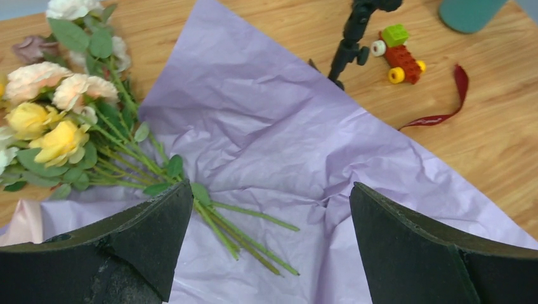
- Does the stem located at [234, 208] sit on the left-hand side of the gripper in this picture?
- yes
- Does the dark red ribbon sit on the left-hand side of the gripper in this picture?
- no
- Does the bouquet sit on the left-hand side of the gripper in this picture?
- yes
- How far is it, along the gripper's heading, from the fingertips to the paper located at [277, 140]? Report lengths in cm.
- 18.7 cm more.
